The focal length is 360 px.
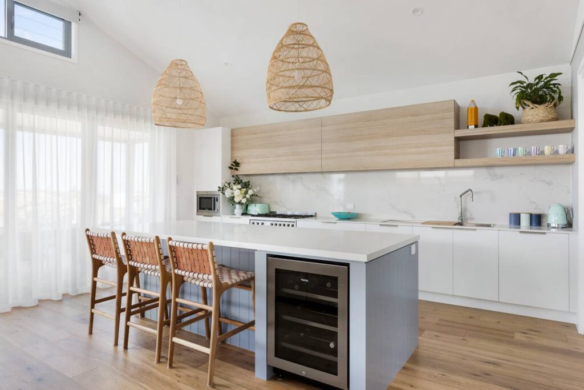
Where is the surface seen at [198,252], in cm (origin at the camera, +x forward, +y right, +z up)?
(222, -58, -35)

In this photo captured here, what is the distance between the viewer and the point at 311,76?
2.20m

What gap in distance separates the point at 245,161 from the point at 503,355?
398cm

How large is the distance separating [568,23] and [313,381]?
11.6 feet

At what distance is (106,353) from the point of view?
263 centimetres

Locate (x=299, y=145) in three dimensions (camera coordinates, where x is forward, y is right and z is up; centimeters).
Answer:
(488, 10, 67)

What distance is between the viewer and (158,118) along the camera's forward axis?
297 cm

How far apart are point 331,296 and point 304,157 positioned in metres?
3.03

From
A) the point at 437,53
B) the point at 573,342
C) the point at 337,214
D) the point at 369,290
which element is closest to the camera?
the point at 369,290

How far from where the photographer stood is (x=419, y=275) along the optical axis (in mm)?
3902

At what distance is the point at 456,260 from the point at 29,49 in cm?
504

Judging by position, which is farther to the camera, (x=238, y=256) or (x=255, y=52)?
(x=255, y=52)

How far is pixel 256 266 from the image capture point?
2281 mm

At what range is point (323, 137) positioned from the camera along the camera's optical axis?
15.4 feet

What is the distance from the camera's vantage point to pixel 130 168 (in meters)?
4.78

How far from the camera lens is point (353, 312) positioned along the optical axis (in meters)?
1.92

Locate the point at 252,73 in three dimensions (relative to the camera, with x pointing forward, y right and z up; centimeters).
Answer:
(477, -52, 161)

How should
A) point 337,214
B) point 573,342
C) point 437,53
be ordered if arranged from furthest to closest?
point 337,214 → point 437,53 → point 573,342

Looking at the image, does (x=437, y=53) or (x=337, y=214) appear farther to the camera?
(x=337, y=214)

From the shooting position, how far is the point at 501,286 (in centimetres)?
346

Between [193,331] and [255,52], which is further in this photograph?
[255,52]

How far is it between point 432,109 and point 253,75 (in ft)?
7.64

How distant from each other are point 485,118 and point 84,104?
14.9 ft
